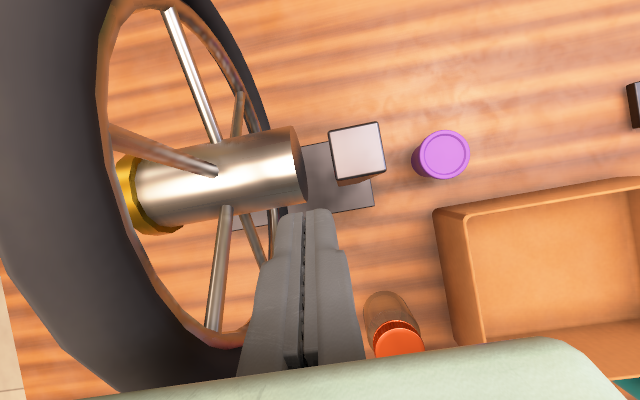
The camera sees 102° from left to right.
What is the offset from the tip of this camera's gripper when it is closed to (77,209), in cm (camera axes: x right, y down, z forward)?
(-4.7, 0.3, -7.8)

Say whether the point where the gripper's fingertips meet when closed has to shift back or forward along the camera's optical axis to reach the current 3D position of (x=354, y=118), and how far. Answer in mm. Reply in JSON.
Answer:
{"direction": "forward", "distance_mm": 249}

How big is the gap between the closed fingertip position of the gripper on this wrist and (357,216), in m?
0.26

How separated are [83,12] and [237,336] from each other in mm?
132

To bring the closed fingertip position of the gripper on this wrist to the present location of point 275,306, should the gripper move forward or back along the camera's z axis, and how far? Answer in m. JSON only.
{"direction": "back", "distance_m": 0.067}

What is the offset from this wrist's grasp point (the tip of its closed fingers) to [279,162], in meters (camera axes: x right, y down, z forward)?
(-0.015, -0.019, 0.004)

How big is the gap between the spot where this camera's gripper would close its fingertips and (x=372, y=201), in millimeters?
233

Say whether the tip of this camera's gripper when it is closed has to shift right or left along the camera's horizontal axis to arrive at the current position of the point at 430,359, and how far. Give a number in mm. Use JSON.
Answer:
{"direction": "right", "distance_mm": 22}

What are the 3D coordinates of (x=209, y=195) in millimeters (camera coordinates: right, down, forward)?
(-61, -2, 144)

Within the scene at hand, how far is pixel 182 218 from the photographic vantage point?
155 mm

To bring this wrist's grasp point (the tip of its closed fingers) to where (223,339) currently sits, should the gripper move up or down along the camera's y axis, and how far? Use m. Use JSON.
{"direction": "down", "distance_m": 0.062}

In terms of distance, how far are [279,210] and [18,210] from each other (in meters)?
0.20

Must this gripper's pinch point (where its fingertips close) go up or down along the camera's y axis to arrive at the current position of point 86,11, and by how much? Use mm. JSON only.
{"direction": "up", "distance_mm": 48}

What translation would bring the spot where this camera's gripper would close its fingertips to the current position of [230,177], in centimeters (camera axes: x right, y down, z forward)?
(-4.2, -1.1, 0.6)

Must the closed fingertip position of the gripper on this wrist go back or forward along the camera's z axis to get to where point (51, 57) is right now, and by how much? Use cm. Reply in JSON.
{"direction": "back", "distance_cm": 7.8}

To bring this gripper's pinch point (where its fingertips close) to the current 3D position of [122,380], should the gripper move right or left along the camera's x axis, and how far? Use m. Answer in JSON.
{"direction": "left", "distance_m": 0.045}

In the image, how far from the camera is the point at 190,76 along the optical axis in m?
0.14

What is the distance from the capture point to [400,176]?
0.38 meters

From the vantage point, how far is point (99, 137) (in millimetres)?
67

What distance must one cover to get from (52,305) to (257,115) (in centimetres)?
20.7
